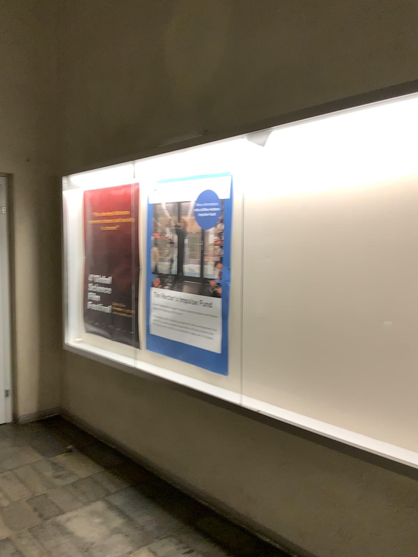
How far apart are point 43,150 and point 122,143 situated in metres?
1.06

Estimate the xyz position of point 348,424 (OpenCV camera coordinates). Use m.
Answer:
(0.63, 0.69, 2.09)

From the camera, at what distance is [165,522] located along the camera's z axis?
8.79 ft

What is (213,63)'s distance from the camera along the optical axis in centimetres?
271

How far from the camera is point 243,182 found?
8.22 feet

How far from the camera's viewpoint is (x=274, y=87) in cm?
238

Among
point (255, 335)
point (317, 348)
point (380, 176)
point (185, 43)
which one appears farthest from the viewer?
point (185, 43)

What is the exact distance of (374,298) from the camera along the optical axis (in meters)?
1.97

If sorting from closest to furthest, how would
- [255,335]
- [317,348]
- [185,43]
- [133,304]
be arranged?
[317,348] → [255,335] → [185,43] → [133,304]

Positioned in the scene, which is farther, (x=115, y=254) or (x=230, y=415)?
(x=115, y=254)

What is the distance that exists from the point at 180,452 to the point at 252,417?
0.87m

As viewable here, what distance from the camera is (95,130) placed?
3.76 meters

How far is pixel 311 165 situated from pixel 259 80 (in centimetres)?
62

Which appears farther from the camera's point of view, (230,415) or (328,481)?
(230,415)

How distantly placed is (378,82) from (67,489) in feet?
9.67

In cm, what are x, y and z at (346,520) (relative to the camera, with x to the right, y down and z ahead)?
(64, 115, 214)

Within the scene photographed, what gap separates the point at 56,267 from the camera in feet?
13.9

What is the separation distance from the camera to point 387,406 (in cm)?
194

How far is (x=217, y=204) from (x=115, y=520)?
1924mm

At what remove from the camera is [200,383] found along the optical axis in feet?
9.04

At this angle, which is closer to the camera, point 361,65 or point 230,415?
point 361,65

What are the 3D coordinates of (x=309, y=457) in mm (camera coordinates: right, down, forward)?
(497, 907, 2277)

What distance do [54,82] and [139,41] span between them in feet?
4.05
